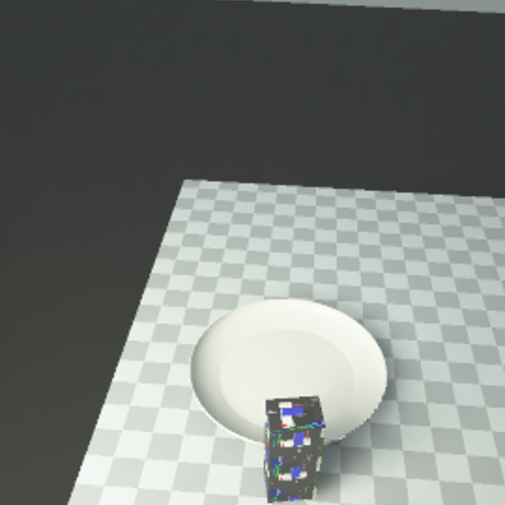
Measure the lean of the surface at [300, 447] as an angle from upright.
Roughly 0°.
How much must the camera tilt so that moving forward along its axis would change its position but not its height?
Roughly 37°.
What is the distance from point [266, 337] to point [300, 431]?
Roughly 25.5 cm.
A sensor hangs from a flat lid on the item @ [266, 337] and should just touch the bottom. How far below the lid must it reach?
Roughly 2.1 cm.
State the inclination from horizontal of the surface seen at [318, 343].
Roughly 2°.
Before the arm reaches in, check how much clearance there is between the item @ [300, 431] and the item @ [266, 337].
Roughly 1.0 cm.
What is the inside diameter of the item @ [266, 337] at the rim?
Roughly 23.0 cm.
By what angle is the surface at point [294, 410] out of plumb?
Roughly 90°.
